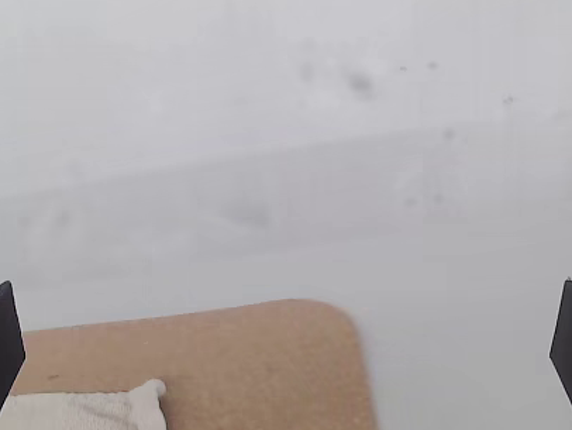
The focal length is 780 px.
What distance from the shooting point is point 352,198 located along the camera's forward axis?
31.82 inches

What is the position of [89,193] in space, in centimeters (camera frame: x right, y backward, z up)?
(-20.3, -78.3, 2.2)

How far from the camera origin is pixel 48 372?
17.07 inches

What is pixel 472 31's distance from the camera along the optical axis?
0.719 m

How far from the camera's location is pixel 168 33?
0.696 m

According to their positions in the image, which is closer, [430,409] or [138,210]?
[430,409]

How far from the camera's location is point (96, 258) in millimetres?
829

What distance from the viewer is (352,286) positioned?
46.7 cm

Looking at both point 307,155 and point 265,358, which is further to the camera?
point 307,155

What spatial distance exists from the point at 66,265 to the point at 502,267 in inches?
20.68

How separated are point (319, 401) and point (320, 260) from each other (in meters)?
0.124

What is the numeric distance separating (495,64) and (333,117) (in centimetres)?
17.2

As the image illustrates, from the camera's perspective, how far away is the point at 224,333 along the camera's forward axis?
1.454 feet

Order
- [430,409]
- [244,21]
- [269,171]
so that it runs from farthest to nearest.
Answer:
[269,171] > [244,21] > [430,409]

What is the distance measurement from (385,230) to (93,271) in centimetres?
32.2

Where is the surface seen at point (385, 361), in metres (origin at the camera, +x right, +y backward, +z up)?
(0.053, -0.410, -0.079)

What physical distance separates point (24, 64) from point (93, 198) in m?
0.164

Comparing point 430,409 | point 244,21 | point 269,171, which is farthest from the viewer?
point 269,171

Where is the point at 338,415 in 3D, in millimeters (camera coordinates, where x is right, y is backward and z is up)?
(26, -379, -100)

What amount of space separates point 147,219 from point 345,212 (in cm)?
20.8

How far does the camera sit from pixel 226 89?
73.3 cm

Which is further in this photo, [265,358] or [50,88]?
[50,88]

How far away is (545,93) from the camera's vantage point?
0.760 metres
